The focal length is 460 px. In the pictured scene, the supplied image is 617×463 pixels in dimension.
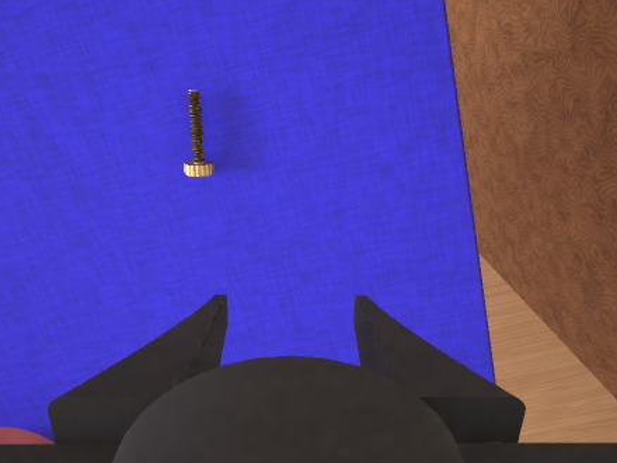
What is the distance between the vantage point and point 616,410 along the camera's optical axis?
1335 mm

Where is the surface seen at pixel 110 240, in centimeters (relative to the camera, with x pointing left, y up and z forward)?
(10.7, -0.5, 24.5)

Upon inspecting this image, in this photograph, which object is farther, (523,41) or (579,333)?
(579,333)

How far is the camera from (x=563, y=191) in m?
0.499

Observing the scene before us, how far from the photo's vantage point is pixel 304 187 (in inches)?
9.32

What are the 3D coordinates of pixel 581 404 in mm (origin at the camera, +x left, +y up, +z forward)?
(-790, -502, 1325)

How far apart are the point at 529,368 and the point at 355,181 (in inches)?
49.73

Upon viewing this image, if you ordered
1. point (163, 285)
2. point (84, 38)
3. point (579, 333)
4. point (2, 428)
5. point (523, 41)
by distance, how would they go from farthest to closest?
1. point (579, 333)
2. point (523, 41)
3. point (2, 428)
4. point (163, 285)
5. point (84, 38)

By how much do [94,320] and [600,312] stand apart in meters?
0.486

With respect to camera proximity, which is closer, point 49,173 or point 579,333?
point 49,173

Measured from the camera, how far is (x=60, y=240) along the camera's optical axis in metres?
0.244

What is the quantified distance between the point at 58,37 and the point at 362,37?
140 mm

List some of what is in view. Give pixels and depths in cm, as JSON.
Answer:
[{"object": "bolt", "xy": [198, 143], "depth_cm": 21.9}]

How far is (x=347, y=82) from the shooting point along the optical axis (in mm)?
219

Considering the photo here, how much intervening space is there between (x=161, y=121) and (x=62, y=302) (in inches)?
4.75

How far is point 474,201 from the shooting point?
81.6 cm

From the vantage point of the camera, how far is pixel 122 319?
262 millimetres

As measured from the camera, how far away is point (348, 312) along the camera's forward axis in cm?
26.3
